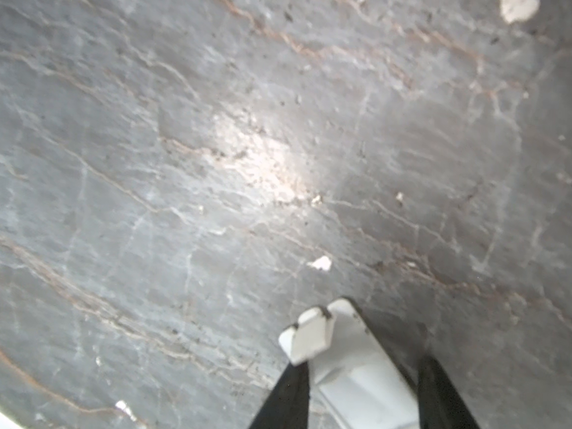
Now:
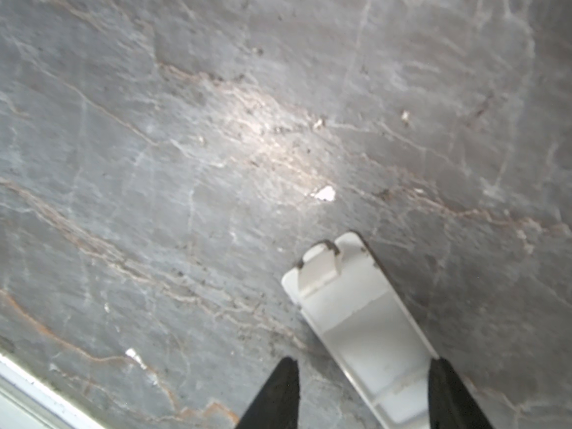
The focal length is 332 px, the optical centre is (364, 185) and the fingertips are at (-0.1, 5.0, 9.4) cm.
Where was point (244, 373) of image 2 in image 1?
[235, 427]
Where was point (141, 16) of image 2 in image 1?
[146, 93]
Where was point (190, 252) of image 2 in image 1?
[186, 312]
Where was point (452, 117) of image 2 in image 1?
[444, 199]
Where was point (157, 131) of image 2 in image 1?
[157, 199]
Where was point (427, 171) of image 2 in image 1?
[419, 247]
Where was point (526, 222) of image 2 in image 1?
[512, 296]
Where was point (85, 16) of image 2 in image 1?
[90, 90]
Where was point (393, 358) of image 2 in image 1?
[385, 413]
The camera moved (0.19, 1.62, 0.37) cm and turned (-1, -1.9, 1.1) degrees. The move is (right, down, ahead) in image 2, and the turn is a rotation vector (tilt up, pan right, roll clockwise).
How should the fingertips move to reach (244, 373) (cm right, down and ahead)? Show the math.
In image 1: (235, 427)
Lens distortion: small, but non-square pixels can throw off triangulation
Depth ≈ 10.9 cm
Right of the camera ≈ -3.9 cm
Down from the camera ≈ 5.8 cm
Offset = (right, down, depth) − fingertips = (-3.9, 5.8, 10.9) − (-0.1, 5.0, 9.4) = (-3.8, 0.8, 1.5) cm
Between the fingers? maybe
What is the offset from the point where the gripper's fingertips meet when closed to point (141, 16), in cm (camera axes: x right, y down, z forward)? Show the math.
In image 1: (146, 93)
Lens distortion: small
Without the rotation = (146, 93) rotated by (1, 1.9, -1.1) degrees = (159, 93)
Parallax in y = 93 − 16 = 77 px
Pixels from centre = 93 − 185 = -92 px
Depth = (focal length × move down − pixels from centre × move ahead) / parallax = (332 × 1.62 − (-92) × 0.37) / 77 = (537.84 − (-34.04)) / 77 = 571.88 / 77 = 7.4 cm
Right of the camera ≈ -5.0 cm
Down from the camera ≈ -3.6 cm
Offset = (right, down, depth) − fingertips = (-5.0, -3.6, 7.4) − (-0.1, 5.0, 9.4) = (-4.9, -8.6, -2.0) cm
Between the fingers? no
